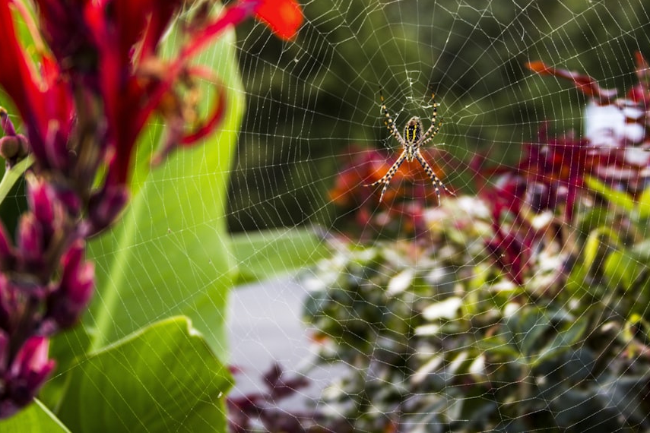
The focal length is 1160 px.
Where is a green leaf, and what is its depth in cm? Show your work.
Pixel: (173, 230)
Edges: (139, 328), (233, 32)
Apparent span = sqrt((233 - 139)**2 + (328 - 32)**2) = 311 px
Real span ~ 18.0 cm
Distance = focal length * real span / apparent span = 1160 * 18.0 / 311 = 67.1 cm
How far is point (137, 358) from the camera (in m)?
0.531
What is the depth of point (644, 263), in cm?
62.6
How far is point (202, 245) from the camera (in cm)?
67.5
